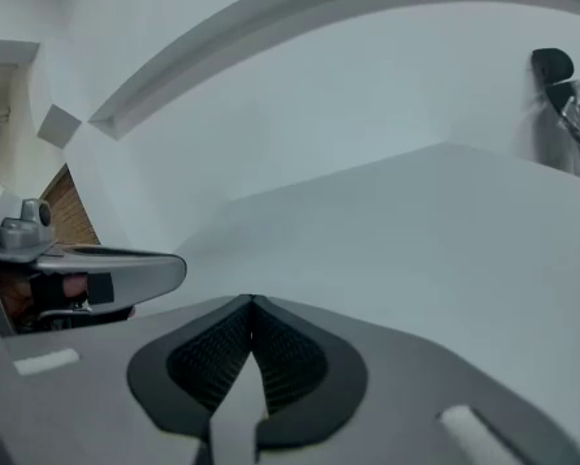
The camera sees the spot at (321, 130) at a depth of twenty-eight inches.
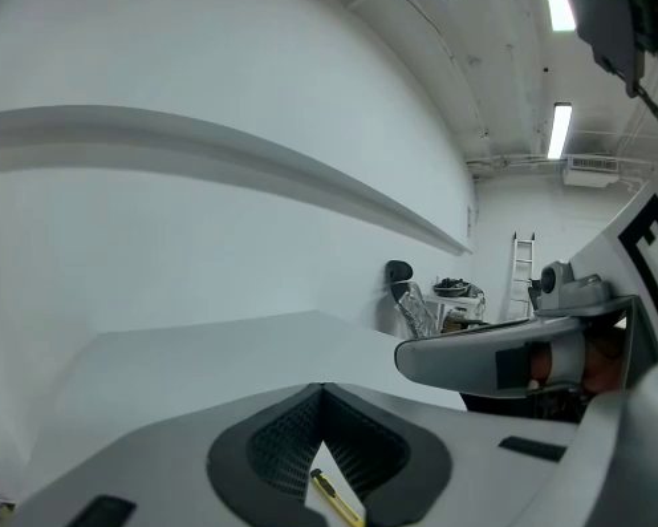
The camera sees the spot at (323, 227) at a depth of forty-three inches.
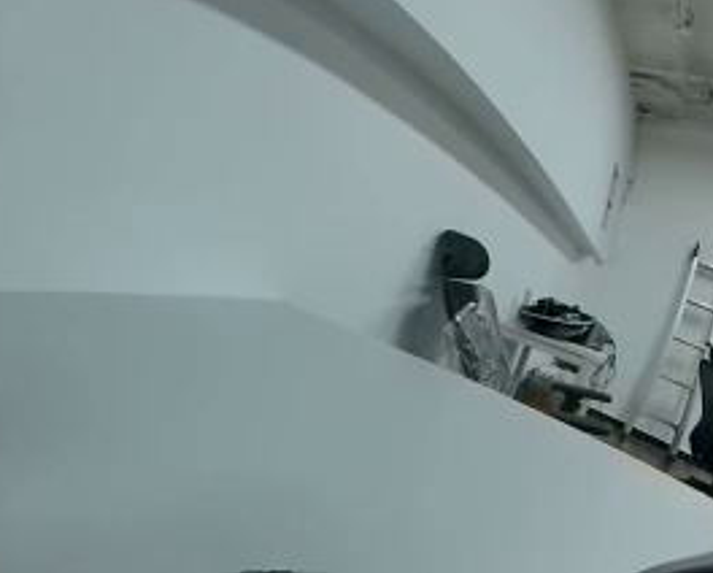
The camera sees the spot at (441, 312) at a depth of sixty-eight inches.
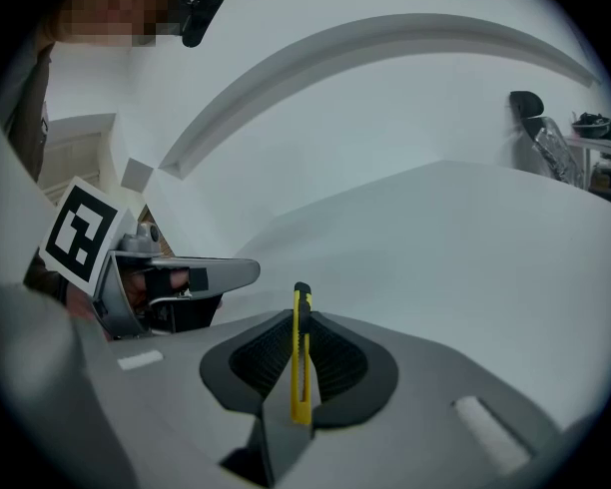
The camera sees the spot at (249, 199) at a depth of thirty-five inches.
